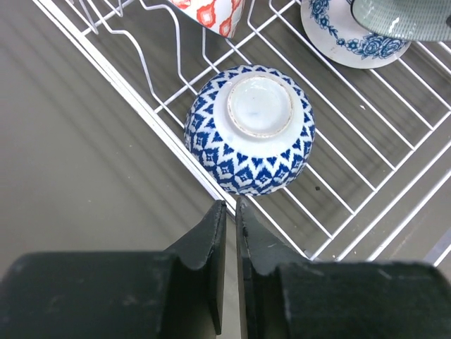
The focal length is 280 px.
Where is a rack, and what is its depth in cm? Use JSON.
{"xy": [367, 141], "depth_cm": 27.8}
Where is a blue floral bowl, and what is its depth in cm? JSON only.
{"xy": [249, 125], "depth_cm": 19.6}
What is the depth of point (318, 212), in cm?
26.7
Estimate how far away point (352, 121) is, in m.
0.284
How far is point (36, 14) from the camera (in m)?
0.292
